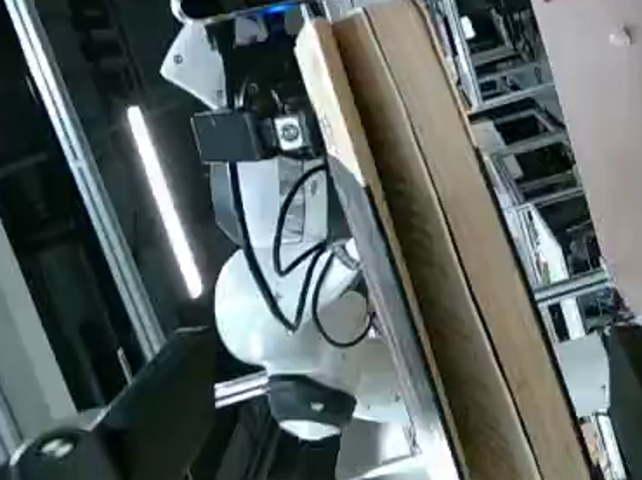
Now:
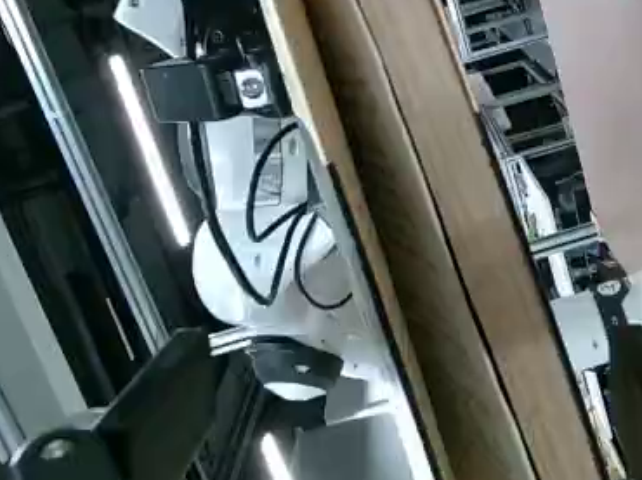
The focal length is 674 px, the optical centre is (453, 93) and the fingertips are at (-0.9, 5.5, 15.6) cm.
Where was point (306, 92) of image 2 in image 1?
[348, 132]
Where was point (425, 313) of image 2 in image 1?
[441, 314]
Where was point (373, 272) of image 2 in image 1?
[400, 273]
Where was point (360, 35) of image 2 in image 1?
[389, 92]
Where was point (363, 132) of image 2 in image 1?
[390, 163]
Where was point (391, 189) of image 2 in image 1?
[411, 210]
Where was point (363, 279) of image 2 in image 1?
[390, 283]
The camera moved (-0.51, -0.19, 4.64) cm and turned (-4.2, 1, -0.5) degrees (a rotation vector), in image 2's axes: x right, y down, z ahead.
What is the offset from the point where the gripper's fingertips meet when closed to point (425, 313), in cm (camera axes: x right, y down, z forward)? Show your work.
Same point in image 1: (441, 314)
Lens distortion: small
With the camera's turn undone = (441, 314) rotated by (4.2, -1, 0.5) degrees = (428, 260)
Shift in y = 260 - 313 = -53 px
Pixels from centre = 260 - 93 = 167 px
Depth = (focal length * move down - pixels from centre * move ahead) / shift = (674 * (-0.19) - 167 * 4.64) / (-53) = (-128.06 - 774.88) / (-53) = -902.94 / (-53) = 17.0 cm
Right of the camera = (x - centre x) * depth / focal length = (425 - 453) * 17.0 / 674 = -0.7 cm
Down from the camera = (y - centre y) * depth / focal length = (313 - 93) * 17.0 / 674 = 5.5 cm
From the fingertips = (right, down, depth) - fingertips = (-0.7, 5.5, 17.0) - (-0.9, 5.5, 15.6) = (0.2, 0.0, 1.4) cm
Is that point where the fingertips would close? maybe
